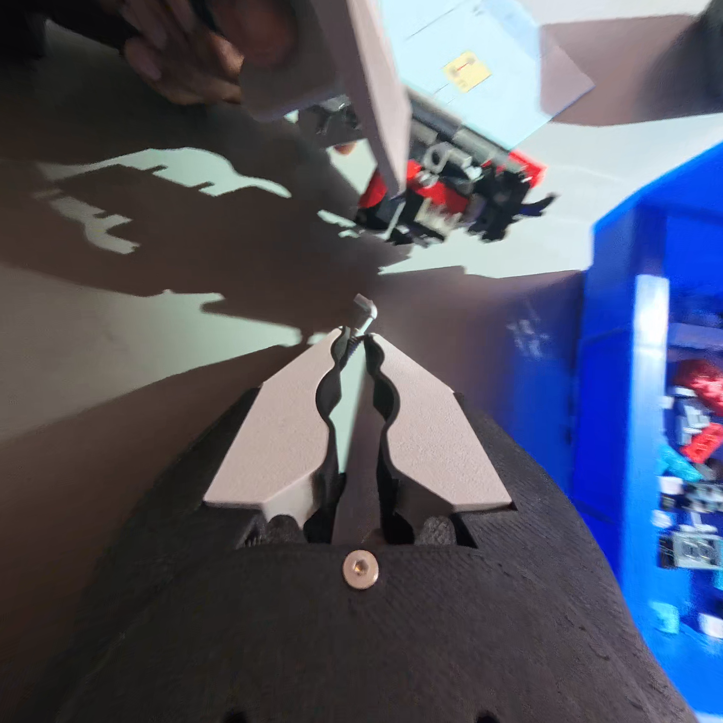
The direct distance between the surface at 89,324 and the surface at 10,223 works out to 7.1 cm.
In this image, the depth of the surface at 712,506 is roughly 15.8 cm.
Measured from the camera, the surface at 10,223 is 16.2 cm away.
